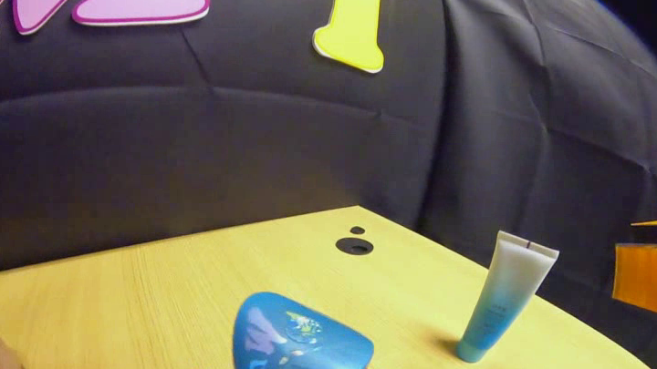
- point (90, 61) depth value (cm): 20.2
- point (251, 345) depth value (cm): 6.0
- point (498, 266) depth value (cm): 17.7
